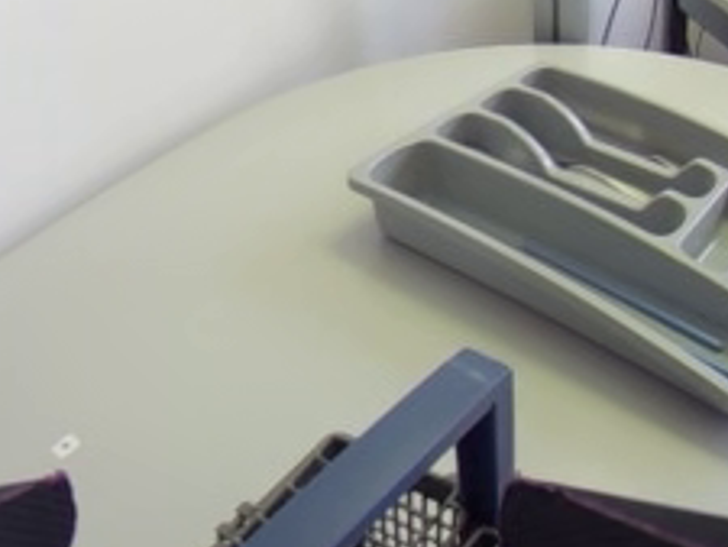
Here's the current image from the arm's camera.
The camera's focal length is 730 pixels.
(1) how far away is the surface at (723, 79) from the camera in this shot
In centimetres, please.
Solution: 79.0 cm from the camera.
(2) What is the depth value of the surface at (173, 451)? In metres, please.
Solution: 0.447 m.
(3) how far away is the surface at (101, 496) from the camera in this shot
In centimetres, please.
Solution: 42.2 cm from the camera.
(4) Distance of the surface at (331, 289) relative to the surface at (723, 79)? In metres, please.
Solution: 0.572 m or so.
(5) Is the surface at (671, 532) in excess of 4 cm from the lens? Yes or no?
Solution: Yes
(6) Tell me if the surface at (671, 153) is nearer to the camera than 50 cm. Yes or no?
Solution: No
